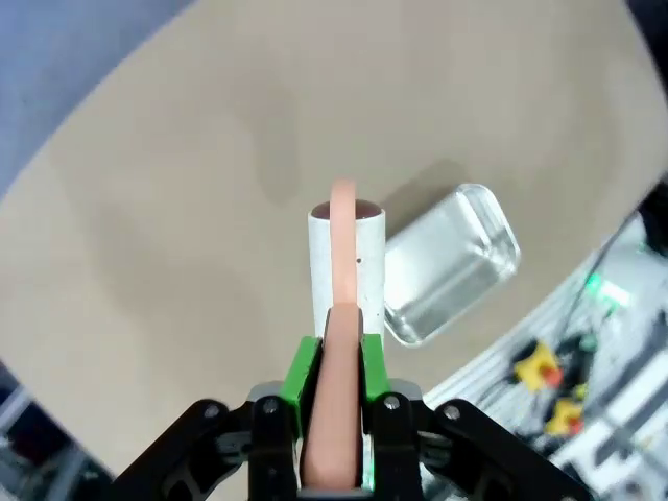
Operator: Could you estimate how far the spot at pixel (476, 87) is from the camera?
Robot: 422 millimetres
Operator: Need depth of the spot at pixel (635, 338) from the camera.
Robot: 790 millimetres
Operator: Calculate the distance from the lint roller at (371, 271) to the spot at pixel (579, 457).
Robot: 1088 millimetres
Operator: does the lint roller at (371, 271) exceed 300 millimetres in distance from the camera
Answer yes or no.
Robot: no
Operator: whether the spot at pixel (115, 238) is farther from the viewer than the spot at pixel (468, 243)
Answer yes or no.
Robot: no
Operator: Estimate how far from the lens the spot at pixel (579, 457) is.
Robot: 814 millimetres
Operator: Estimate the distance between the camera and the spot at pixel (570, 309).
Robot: 712 millimetres
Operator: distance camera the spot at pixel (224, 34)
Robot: 367 millimetres
